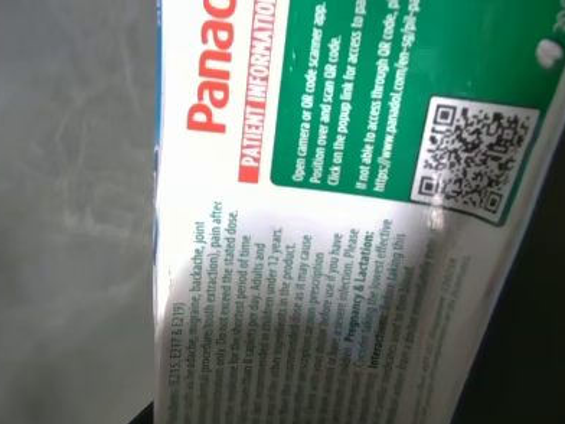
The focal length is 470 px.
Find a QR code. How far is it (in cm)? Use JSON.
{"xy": [477, 134], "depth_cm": 5.6}
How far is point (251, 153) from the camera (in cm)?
5.8
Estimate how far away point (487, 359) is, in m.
0.10
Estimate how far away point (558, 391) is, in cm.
10.0
